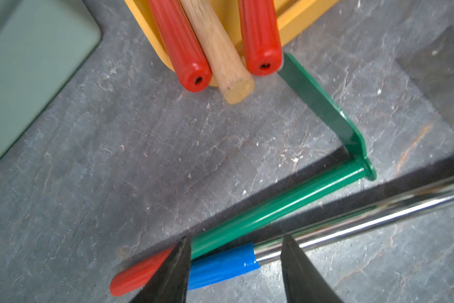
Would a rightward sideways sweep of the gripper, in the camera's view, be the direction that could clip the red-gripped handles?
no

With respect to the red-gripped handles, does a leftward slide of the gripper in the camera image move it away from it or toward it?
toward it

